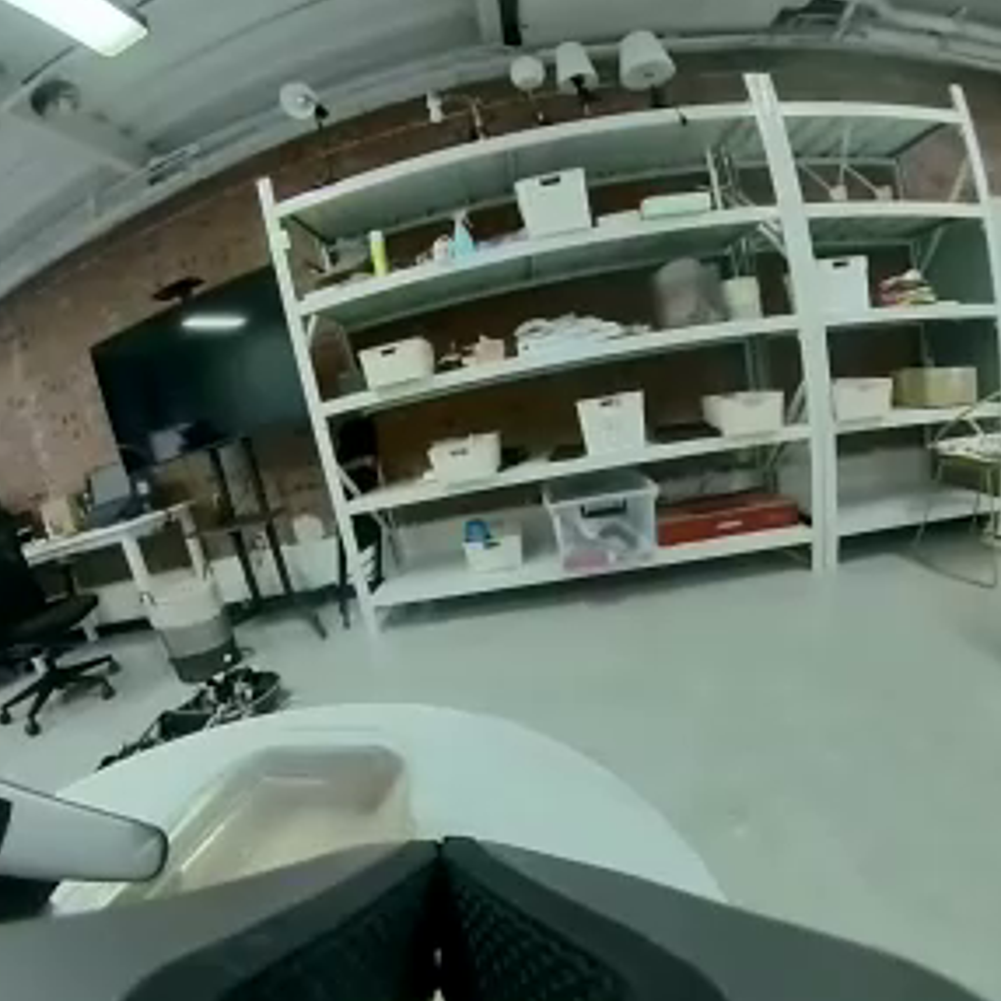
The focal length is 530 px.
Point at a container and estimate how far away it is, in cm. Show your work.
Pixel: (607, 516)
Endpoints: (558, 532), (657, 510)
Apparent span = sqrt((657 - 558)^2 + (532 - 510)^2) = 101 px
Physical span ≈ 41.9 cm
Distance = focal length * physical span / apparent span = 530 * 41.9 / 101 = 219.9 cm
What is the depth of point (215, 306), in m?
2.314
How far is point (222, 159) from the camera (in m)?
2.412
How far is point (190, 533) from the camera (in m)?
2.988
